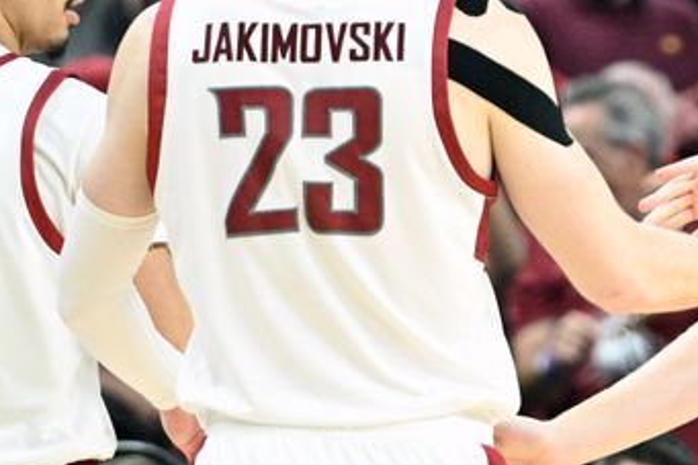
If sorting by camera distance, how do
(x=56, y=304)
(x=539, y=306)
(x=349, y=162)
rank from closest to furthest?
(x=349, y=162) < (x=56, y=304) < (x=539, y=306)

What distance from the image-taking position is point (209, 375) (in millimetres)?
8708

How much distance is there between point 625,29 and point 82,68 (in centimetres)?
502

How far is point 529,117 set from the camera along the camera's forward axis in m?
8.56

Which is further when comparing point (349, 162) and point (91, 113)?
point (91, 113)

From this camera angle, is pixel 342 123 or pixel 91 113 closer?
pixel 342 123

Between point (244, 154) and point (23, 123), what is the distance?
178 cm

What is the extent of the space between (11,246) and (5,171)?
0.50 ft

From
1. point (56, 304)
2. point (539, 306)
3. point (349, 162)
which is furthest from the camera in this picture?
point (539, 306)

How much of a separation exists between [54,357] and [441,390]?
1.90 m

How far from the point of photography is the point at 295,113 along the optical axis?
851 cm

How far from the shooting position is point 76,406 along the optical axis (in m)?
10.3

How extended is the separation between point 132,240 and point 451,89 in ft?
3.14

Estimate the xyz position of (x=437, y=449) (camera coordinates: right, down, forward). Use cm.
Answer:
(15, 36, 851)

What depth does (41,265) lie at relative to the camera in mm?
10257

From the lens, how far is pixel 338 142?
27.8ft

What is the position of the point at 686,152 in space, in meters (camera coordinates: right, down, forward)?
(1.40, -0.33, 21.15)

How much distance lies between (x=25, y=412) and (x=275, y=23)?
1879 mm

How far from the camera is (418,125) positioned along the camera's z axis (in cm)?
847

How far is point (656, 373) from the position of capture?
35.3 feet

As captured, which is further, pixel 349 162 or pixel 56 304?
pixel 56 304

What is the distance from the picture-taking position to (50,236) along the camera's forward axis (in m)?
10.3

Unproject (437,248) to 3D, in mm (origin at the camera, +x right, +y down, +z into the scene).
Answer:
(147, 27, 8533)
